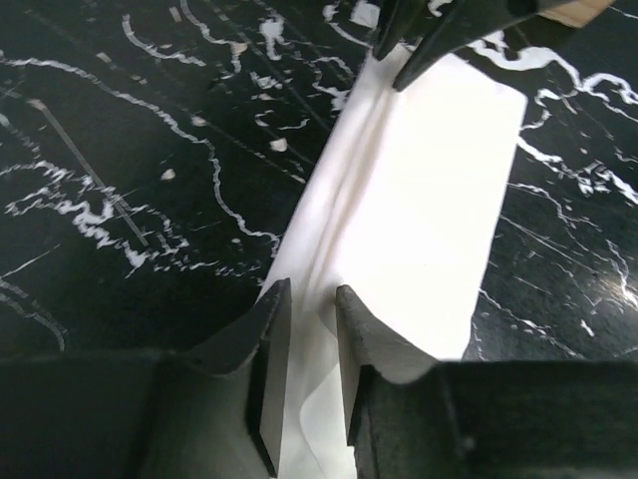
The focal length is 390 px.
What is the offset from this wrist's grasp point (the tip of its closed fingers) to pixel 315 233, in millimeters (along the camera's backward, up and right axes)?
(-16, 24, 0)

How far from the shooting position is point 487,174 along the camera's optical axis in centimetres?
18.3

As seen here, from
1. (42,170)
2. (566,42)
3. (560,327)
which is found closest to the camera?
(42,170)

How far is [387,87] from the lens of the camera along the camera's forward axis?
7.09 inches

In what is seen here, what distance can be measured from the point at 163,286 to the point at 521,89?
7.61 inches

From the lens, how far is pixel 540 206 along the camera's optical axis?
7.32 inches

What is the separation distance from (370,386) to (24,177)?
161 mm

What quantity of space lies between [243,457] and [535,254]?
16.5cm

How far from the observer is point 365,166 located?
17.1 centimetres

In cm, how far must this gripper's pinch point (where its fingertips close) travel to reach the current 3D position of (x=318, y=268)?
1.5

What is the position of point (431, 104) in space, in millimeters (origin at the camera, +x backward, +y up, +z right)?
(-181, 65, 52)

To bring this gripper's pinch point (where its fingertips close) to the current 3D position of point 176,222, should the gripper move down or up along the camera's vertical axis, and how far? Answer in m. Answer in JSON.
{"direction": "up", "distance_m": 0.028}

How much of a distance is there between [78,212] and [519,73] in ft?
0.71

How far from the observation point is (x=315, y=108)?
0.18m

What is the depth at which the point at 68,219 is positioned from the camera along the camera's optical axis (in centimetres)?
15.5

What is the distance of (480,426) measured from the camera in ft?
0.11

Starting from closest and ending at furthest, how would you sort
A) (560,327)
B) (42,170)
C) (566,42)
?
(42,170) → (560,327) → (566,42)

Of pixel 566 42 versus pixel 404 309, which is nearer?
pixel 404 309

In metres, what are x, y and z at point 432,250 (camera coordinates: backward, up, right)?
(-0.173, -0.003, 0.050)

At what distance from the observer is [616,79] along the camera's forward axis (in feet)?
0.66

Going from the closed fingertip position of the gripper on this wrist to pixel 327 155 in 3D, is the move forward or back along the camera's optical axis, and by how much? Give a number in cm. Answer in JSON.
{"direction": "forward", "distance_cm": 2.1}

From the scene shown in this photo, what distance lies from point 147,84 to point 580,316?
0.22 meters

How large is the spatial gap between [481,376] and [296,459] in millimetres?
140

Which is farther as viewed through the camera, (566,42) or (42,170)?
(566,42)

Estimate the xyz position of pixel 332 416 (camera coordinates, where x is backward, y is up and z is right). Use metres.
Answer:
(-0.155, -0.070, 0.005)

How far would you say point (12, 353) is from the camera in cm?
14.5
